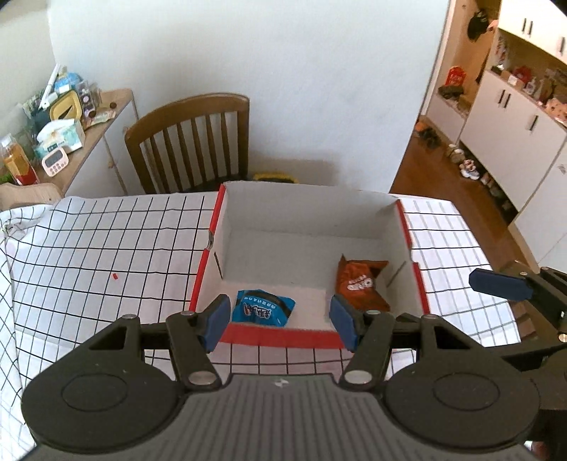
What's the 3D distance the spot at pixel column 72, row 150 to the spot at pixel column 384, row 249? Roughly is fine. Tell me briefly.
Answer: Straight line: 0.84m.
What is the Euclidean distance between the spot at pixel column 286, row 362 and the spot at pixel column 338, row 228? Roughly is fine. Tell me briefly.
Answer: Estimated: 0.23m.
For this photo, is the spot at pixel column 127, row 211 or the spot at pixel column 393, row 328 closer to the camera? Tell me briefly.
Answer: That would be the spot at pixel column 393, row 328.
Is it the case that the spot at pixel column 72, row 150 lies farther from the camera than the spot at pixel column 384, row 249? Reply YES or NO.
Answer: YES.
What's the range from the camera to the spot at pixel column 338, row 228? Roughly is fine. Tell me briefly.
Answer: It's about 0.44m away.
Find the distance between the spot at pixel column 127, row 211 and the spot at pixel column 225, row 342. Roughly is fine. Tell me briefly.
Answer: They're about 0.34m apart.
